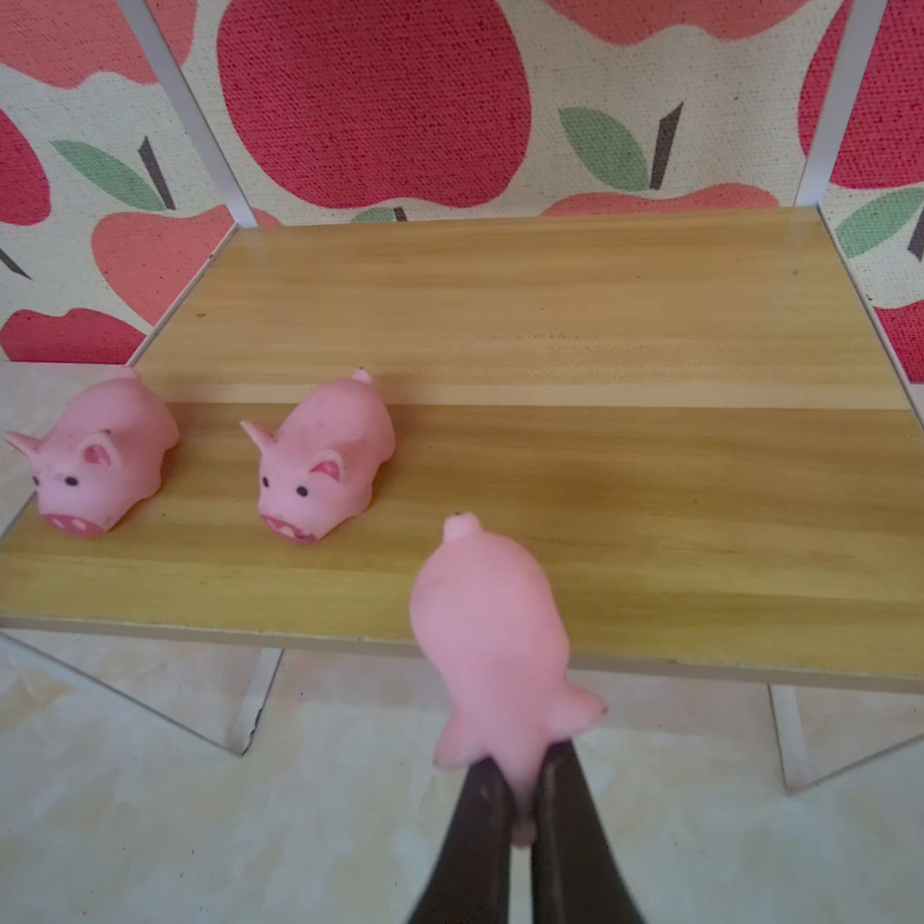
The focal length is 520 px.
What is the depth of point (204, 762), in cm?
27.1
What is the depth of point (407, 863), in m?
0.238
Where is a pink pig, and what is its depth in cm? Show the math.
Pixel: (95, 463)
Opposite edges: (71, 401), (129, 507)
Apparent size = √((129 − 71)² + (507 − 401)²) = 121 px
Physical size ≈ 3.6 cm
Depth = focal length × physical size / apparent size = 520 × 3.6 / 121 = 15.5 cm
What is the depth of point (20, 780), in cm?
27.4
